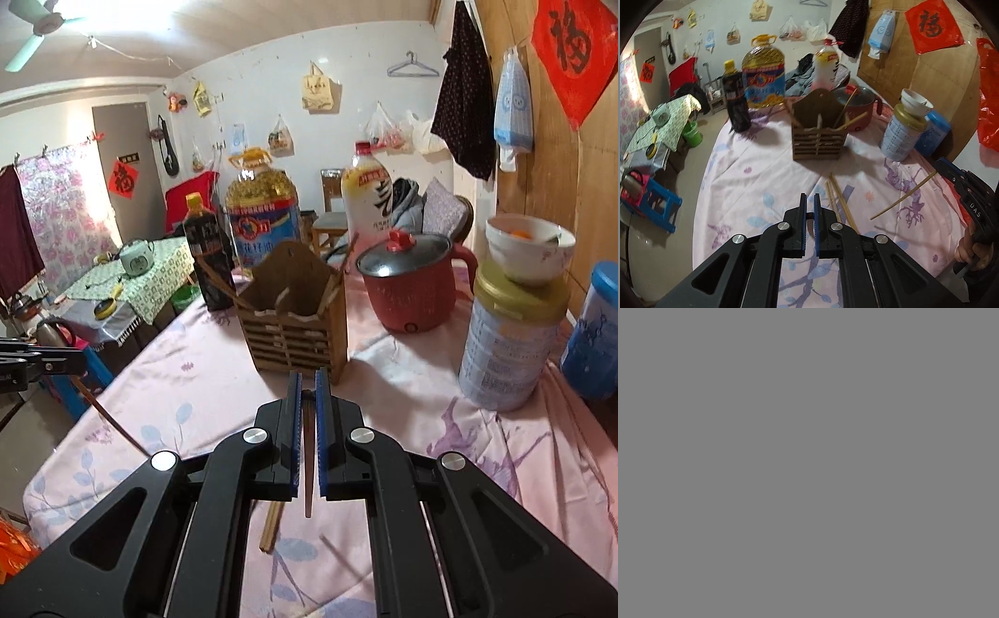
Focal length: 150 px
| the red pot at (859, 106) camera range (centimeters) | 43 |
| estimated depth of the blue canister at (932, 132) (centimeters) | 41 |
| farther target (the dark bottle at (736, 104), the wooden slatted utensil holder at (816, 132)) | dark bottle |
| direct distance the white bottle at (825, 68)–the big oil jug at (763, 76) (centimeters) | 23 |
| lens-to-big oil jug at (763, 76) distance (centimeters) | 43 |
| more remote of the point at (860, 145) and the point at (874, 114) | point at (874, 114) |
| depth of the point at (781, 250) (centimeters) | 7 |
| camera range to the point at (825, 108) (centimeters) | 36 |
